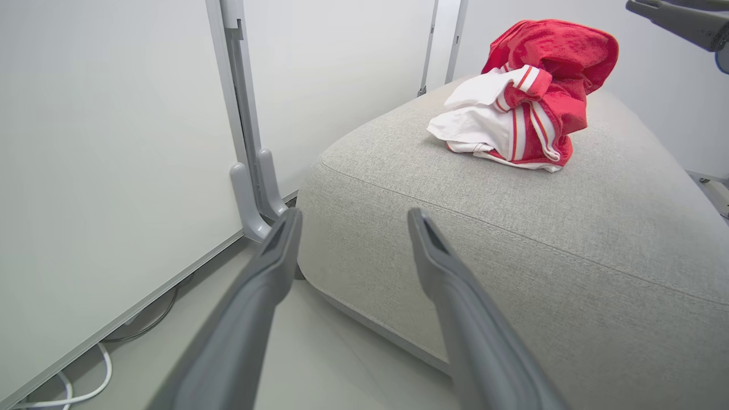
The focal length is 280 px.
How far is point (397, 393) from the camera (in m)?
0.447
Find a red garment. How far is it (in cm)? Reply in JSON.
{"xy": [562, 47], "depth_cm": 32.1}
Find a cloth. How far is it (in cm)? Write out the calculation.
Position in the image: (510, 120)
Edge pixels: (491, 159), (556, 20)
Span in the image = √((556 - 491)² + (159 - 20)²) = 153 px
Real span ≈ 18.7 cm
Distance = focal length · real span / span in the image = 280 · 18.7 / 153 = 34.2 cm
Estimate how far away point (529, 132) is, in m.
0.318
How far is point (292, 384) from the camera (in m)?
0.454
